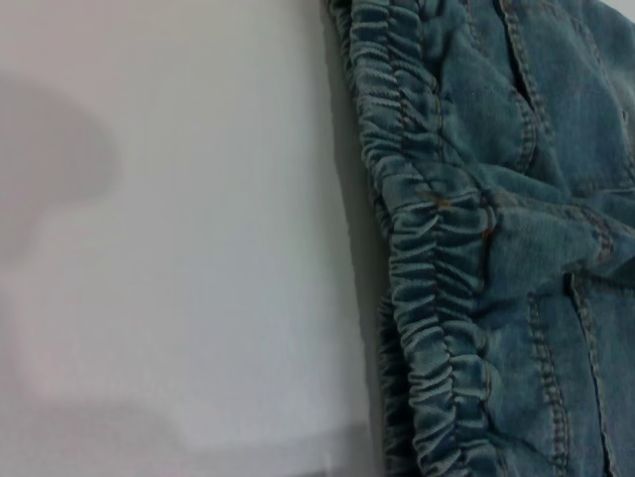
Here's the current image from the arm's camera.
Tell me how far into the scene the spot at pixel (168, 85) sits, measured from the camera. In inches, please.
10.9 in
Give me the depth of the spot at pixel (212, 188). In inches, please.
10.9 in
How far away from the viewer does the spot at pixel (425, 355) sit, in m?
0.271 m
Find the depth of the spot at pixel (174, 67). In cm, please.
28.1 cm
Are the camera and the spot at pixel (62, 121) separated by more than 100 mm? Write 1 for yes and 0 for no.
1
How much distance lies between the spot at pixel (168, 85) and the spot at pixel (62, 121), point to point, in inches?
2.1 in
